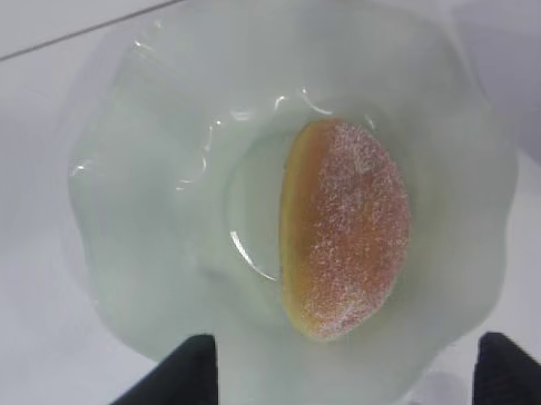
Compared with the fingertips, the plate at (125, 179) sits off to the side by 0.112 m to the left.
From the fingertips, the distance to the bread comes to 0.142 m.
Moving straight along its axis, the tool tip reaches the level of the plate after 0.171 m.
